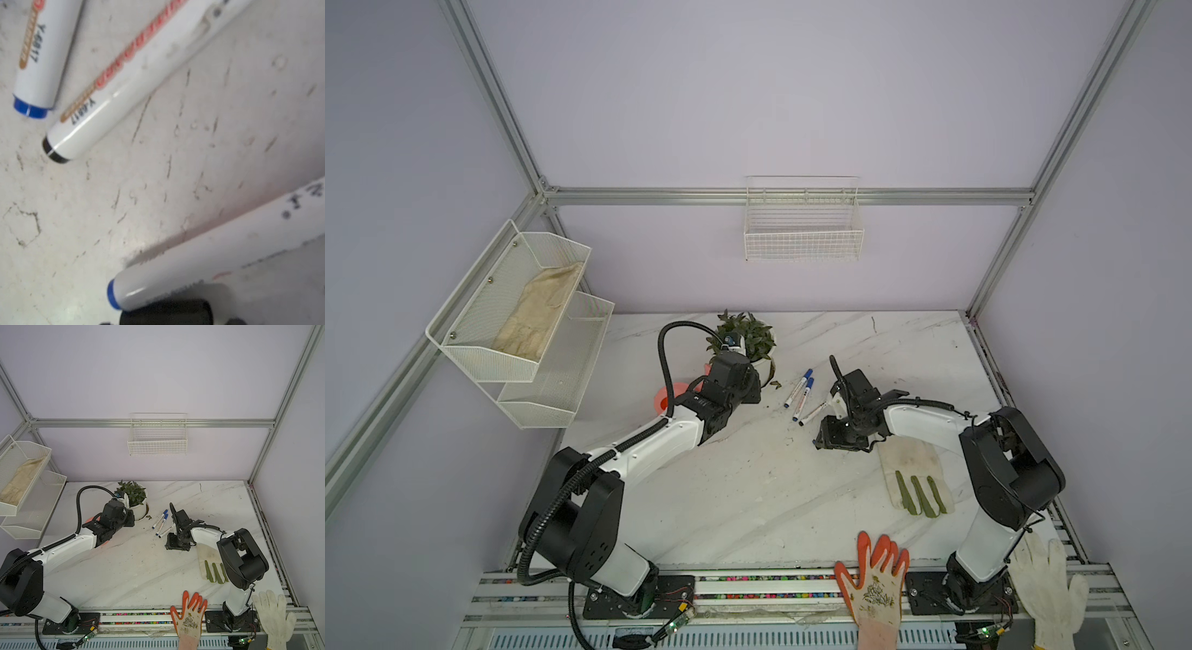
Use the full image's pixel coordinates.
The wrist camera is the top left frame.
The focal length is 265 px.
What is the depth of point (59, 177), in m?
0.114
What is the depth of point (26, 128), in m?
0.115
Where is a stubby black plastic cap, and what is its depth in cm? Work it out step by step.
Location: (167, 321)
Edges: (119, 322), (213, 321)
Span in pixels = √((213 − 119)² + (322 − 321)²) = 94 px
True span ≈ 3.5 cm
Distance from the camera = focal length × true span ÷ span in pixels = 265 × 3.5 ÷ 94 = 9.9 cm
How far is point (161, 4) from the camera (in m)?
0.082
